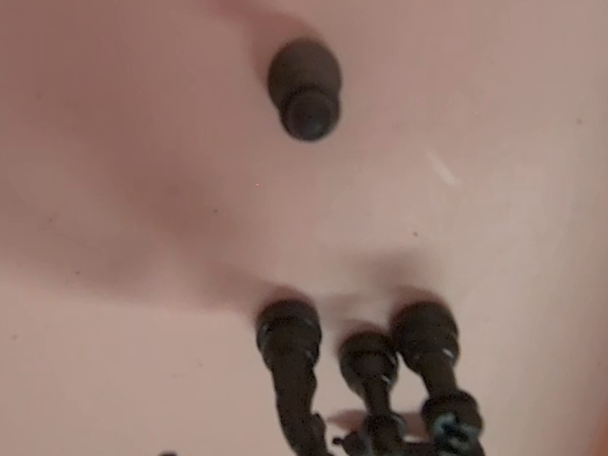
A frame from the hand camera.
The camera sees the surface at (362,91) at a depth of ten centimetres.
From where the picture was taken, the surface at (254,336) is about twelve centimetres away.
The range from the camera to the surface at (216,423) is fourteen centimetres.
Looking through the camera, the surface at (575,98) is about ten centimetres away.
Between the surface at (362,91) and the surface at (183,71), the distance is three centimetres.
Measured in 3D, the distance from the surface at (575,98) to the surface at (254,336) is seven centimetres.
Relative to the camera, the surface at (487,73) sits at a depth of ten centimetres.
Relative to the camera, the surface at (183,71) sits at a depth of ten centimetres.
